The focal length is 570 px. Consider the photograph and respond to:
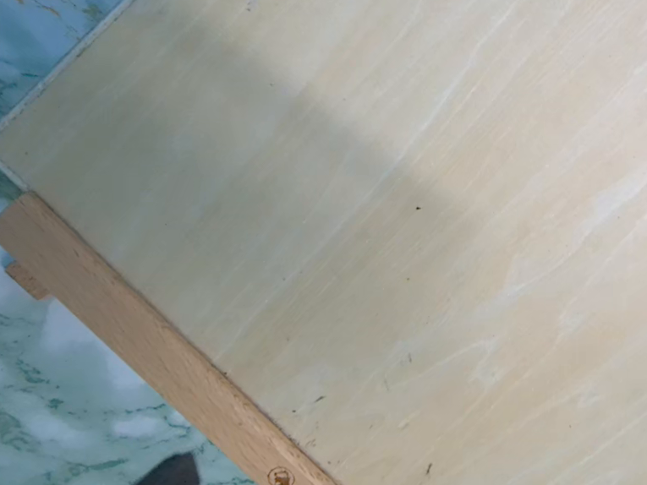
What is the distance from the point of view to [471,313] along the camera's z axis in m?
0.205

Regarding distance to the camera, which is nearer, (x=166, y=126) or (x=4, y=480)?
(x=166, y=126)

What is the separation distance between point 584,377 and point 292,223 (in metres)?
0.120

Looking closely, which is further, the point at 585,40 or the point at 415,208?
the point at 415,208

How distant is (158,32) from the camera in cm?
19.9

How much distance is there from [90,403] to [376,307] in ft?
0.438

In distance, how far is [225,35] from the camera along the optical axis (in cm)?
19.2

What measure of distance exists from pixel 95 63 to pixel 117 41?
0.012m

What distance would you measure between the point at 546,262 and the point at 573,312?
0.021 metres

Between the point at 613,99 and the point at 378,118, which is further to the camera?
the point at 378,118

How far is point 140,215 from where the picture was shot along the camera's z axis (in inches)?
8.96

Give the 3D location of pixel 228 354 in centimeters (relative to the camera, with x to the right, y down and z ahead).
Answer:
(-3.3, 3.9, 24.2)

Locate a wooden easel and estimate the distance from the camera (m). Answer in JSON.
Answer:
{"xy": [189, 381], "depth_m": 0.245}

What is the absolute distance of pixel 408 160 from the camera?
191 mm

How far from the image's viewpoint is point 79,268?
0.232 meters

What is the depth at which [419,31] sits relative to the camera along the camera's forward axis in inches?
6.85

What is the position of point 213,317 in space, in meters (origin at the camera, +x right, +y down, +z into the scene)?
(-0.038, 0.025, 0.237)

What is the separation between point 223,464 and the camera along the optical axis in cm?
29.6
